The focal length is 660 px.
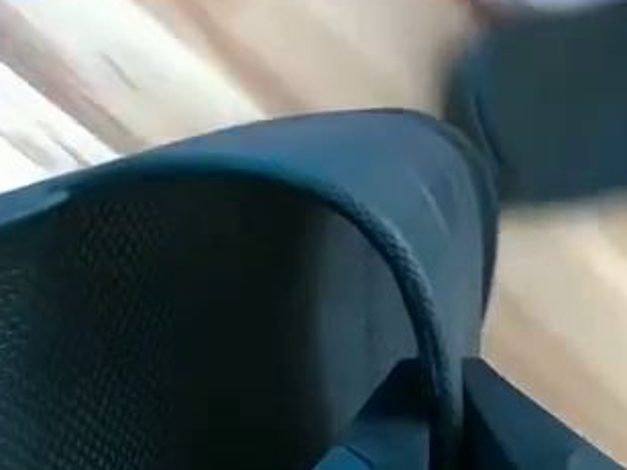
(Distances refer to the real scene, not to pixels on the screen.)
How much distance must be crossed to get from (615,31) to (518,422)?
244 mm

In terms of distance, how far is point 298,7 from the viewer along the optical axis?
253 millimetres

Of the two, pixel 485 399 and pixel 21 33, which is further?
pixel 21 33

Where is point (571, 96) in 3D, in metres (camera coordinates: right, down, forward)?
(0.106, -0.057, 0.263)

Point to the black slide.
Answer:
(420, 348)

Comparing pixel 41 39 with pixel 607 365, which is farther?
pixel 607 365

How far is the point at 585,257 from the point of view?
10.72 inches

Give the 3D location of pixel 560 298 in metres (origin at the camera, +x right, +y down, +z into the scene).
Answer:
(0.104, 0.026, 0.267)

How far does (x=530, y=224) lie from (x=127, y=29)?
0.17 meters

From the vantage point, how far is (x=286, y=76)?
0.25 metres

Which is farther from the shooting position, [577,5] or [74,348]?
[577,5]

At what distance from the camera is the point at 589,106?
26.4 cm

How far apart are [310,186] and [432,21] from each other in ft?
0.66

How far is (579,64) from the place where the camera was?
26.5 cm

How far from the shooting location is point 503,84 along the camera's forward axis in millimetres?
260

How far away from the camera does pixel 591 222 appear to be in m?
0.28

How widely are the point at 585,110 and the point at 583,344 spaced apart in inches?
3.85

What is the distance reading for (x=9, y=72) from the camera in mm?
225
